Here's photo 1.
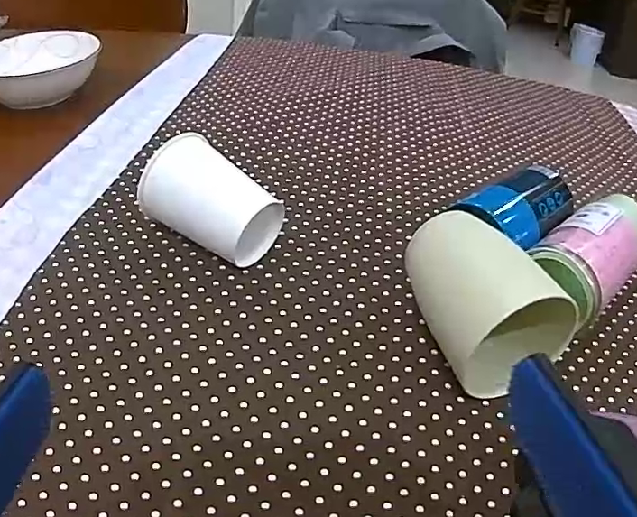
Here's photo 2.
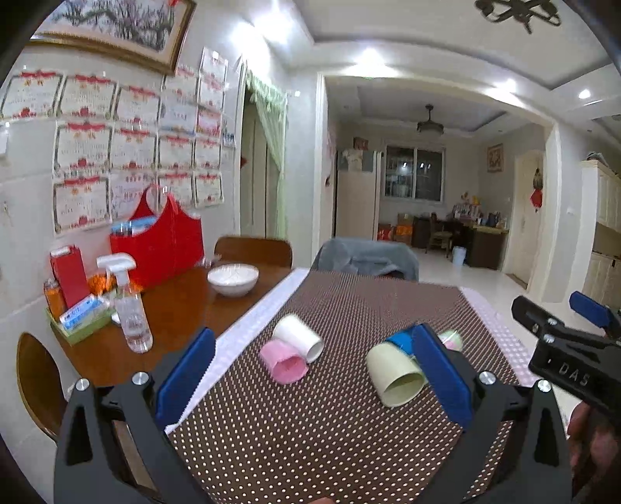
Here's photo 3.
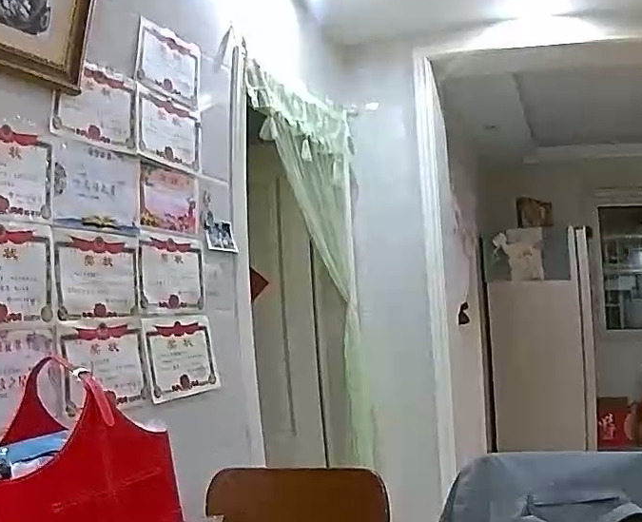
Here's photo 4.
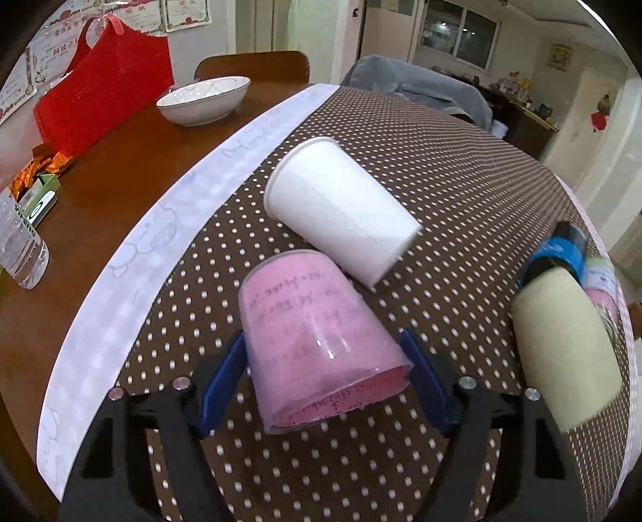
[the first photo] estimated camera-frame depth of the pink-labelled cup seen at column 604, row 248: 339 mm
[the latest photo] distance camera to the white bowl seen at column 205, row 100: 271 mm
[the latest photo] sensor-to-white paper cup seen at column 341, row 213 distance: 134 mm
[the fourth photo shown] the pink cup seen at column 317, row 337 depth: 83 mm
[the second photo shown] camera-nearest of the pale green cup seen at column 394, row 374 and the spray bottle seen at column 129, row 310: the pale green cup
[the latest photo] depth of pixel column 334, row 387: 72 mm
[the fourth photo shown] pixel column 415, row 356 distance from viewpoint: 88 mm
